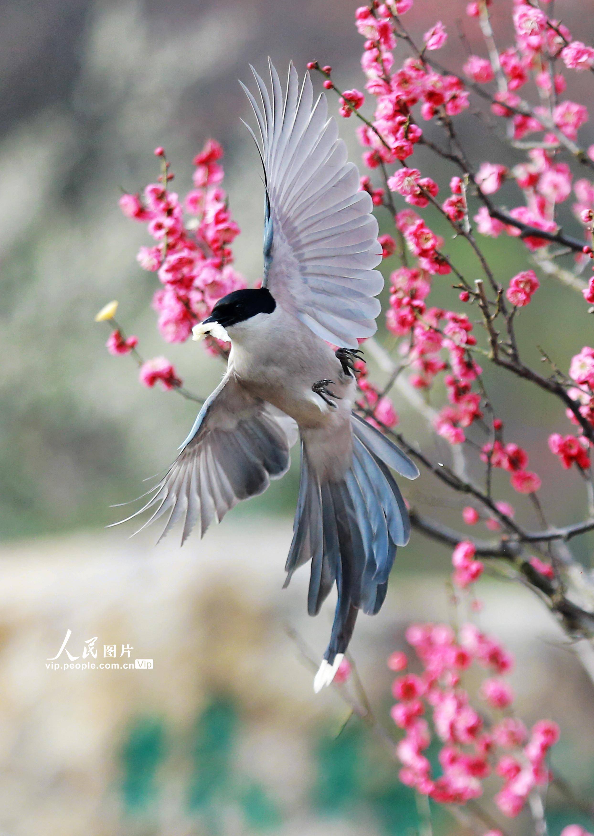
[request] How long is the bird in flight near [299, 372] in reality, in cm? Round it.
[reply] 41
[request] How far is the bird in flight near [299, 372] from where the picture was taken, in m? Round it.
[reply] 0.74
